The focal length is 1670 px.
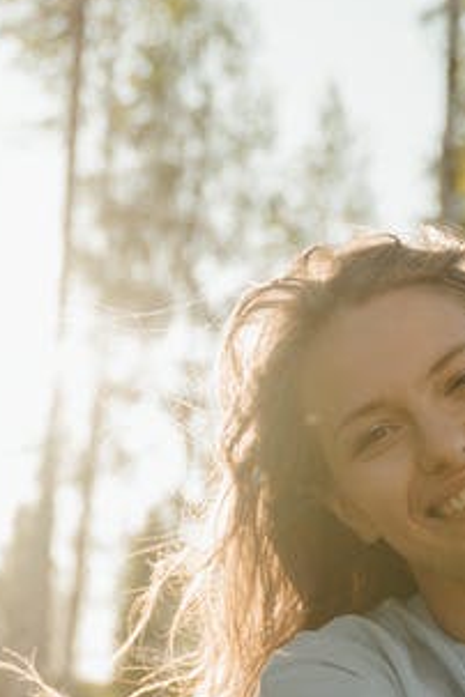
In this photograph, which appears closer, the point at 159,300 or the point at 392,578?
the point at 392,578

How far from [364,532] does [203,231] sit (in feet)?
62.6

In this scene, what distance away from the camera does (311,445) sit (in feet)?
7.09

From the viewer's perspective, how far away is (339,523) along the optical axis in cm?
223

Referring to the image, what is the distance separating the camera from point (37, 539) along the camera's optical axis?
12.8 meters

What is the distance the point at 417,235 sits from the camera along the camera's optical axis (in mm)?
2354

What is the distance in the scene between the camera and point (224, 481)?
7.95ft

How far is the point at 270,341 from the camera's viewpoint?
223 cm

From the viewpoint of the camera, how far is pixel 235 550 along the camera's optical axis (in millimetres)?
2339

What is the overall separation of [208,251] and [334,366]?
19221 mm

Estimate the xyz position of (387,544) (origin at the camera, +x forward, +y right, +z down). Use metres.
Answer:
(2.21, 0.21, 0.26)

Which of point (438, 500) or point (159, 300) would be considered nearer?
point (438, 500)

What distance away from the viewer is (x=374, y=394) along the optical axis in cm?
197

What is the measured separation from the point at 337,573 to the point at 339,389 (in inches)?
13.7

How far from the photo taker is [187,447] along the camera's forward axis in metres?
2.85

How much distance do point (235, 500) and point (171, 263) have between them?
18.6 meters

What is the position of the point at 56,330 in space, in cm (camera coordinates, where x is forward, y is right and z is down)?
(1302, -134, -13)

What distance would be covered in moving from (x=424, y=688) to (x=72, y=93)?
11671mm

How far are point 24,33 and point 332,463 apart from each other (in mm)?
12189

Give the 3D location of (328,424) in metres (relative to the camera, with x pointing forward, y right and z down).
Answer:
(2.03, 0.12, 0.09)
